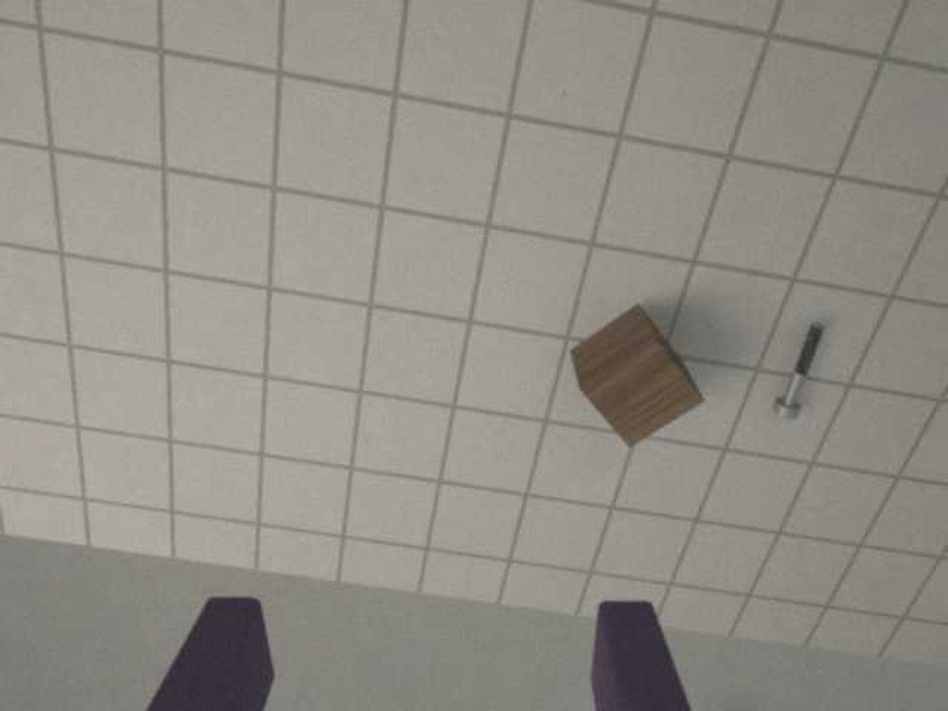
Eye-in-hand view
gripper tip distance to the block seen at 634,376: 16.9 cm
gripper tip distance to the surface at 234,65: 22.4 cm
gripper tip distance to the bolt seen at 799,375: 23.7 cm
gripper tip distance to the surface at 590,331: 19.8 cm
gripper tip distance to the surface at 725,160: 22.2 cm
